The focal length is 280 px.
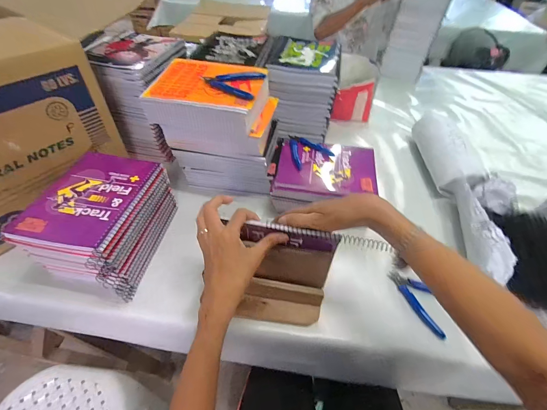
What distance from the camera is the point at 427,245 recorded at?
0.307 metres

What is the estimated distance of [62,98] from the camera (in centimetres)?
46.3

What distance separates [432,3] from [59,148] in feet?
3.637

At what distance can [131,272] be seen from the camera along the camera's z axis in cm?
46.2

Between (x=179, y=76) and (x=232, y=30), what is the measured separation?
97.1cm

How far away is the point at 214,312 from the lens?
0.328 meters

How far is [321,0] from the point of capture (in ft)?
3.616

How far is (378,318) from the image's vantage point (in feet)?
1.646

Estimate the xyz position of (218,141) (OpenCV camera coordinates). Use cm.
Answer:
(-10.8, -12.5, 54.9)

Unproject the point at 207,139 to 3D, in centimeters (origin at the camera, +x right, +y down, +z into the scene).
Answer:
(-13.0, -13.0, 54.8)

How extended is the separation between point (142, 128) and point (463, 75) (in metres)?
1.232

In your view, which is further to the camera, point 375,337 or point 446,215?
point 446,215

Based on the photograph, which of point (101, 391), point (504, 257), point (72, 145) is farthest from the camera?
point (101, 391)

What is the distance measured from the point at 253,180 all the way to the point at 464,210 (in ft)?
1.410

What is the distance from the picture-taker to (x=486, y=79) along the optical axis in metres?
1.097

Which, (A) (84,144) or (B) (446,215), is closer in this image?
(A) (84,144)

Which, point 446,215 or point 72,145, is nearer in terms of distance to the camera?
point 72,145

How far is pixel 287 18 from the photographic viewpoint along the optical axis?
51.68 inches

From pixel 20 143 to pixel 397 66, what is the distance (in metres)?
1.136

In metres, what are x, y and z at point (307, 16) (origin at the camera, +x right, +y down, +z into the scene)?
(0.160, -0.877, 1.292)

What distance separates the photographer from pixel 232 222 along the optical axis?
0.377 m

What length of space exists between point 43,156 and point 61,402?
0.489m

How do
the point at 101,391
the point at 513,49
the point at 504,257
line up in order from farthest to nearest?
the point at 513,49 → the point at 101,391 → the point at 504,257
